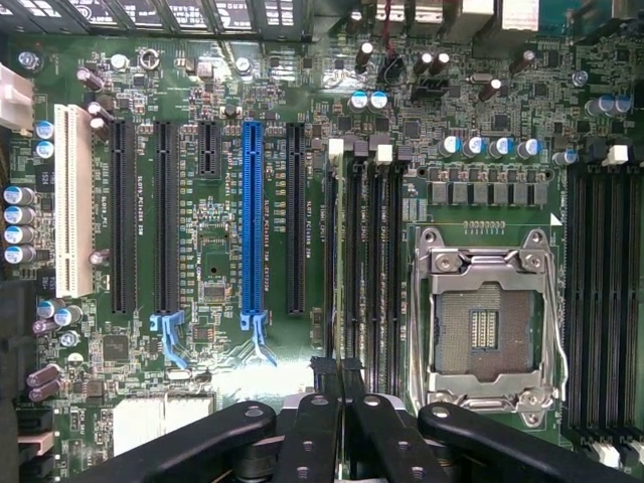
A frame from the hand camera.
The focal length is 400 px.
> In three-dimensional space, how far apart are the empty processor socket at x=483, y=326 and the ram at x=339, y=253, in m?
0.084 m
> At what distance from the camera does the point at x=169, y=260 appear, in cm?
19.0 cm
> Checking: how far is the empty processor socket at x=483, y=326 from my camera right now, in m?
0.201 m
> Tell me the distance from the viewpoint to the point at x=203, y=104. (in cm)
19.2 cm
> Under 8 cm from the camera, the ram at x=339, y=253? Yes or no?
no
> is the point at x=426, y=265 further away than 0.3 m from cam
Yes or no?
no
